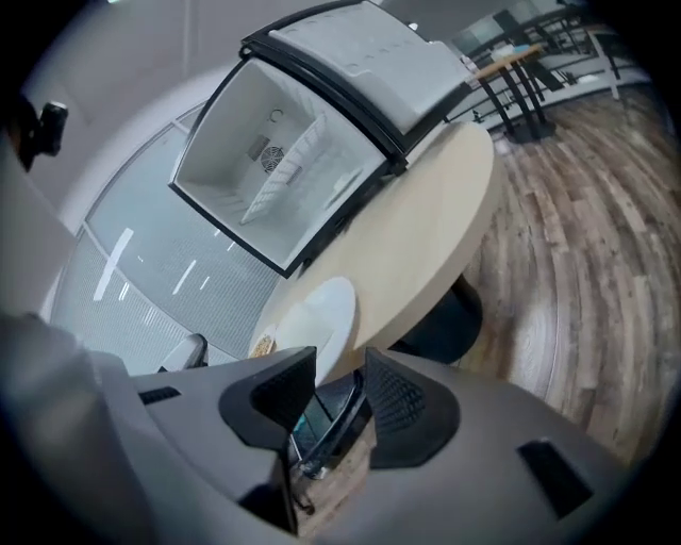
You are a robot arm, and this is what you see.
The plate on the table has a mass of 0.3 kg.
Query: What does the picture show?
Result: A gripper points at a round-ended wooden table with an open, white-lined cooler box and a white plate on it, in a room with a wood-plank floor.
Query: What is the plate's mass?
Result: 0.3 kg
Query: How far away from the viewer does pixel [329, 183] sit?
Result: Looks like 51.2 cm.
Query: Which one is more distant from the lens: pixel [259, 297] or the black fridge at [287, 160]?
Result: Pixel [259, 297] is deeper.
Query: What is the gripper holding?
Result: Nothing, it's empty.
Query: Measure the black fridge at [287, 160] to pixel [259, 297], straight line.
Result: Best guess: 94.1 cm.
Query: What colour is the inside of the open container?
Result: The inside of the open container is white.
